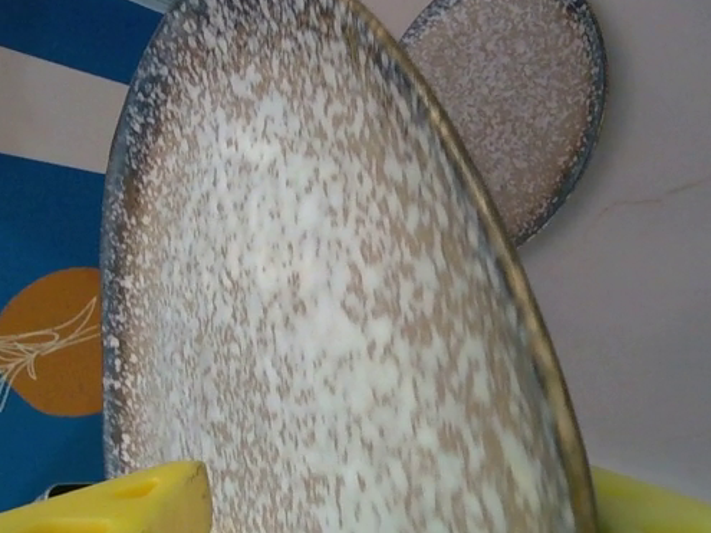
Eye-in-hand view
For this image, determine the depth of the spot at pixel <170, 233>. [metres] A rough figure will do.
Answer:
0.21 metres
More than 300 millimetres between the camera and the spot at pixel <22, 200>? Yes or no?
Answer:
yes
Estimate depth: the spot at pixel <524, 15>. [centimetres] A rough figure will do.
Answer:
46 centimetres
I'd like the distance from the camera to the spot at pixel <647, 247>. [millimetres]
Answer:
389 millimetres
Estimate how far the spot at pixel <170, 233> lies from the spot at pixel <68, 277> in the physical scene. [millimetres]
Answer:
464 millimetres
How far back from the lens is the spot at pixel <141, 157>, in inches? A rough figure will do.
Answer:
9 inches
